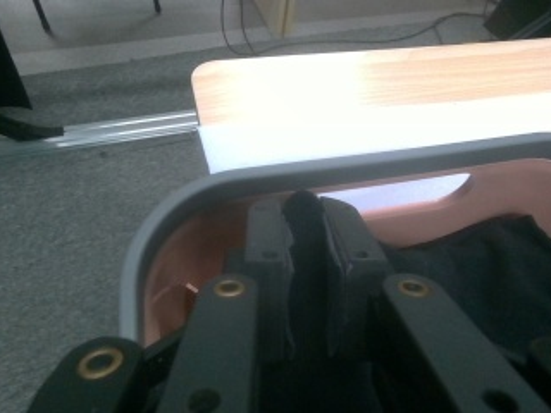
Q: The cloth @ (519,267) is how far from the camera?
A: Its depth is about 17.1 centimeters.
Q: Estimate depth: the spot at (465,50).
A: That's 38.2 centimeters.
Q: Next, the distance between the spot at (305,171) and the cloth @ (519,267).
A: 11.9 centimeters or so.
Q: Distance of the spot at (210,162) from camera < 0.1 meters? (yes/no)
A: no
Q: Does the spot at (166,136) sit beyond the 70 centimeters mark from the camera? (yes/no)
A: yes
